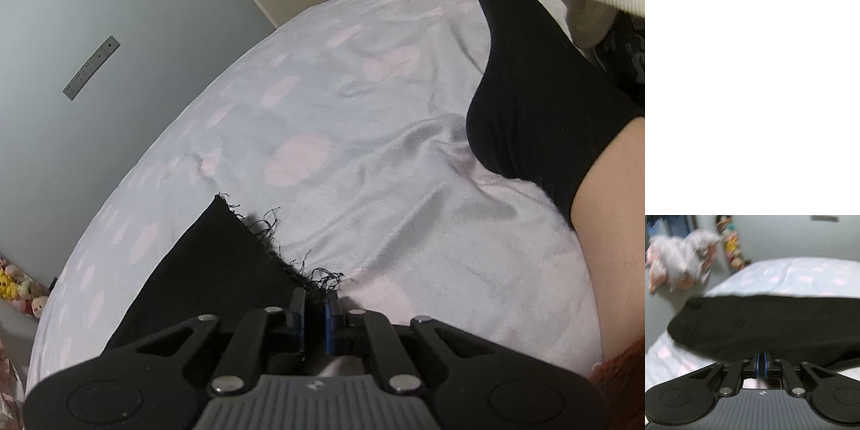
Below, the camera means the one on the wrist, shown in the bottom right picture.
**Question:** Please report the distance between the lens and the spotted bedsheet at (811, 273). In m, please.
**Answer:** approx. 0.554 m

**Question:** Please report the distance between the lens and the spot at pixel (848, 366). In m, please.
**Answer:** approx. 0.162 m

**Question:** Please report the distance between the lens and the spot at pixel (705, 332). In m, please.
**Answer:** approx. 0.298 m

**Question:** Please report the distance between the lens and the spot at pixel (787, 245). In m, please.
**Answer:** approx. 1.506 m

